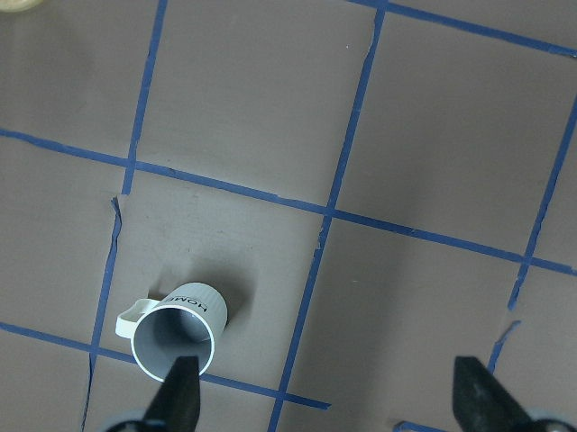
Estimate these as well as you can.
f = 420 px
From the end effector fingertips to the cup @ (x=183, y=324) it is 39.5 cm.
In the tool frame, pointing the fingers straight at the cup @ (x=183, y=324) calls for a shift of 14.8 cm to the left and 11.5 cm down.
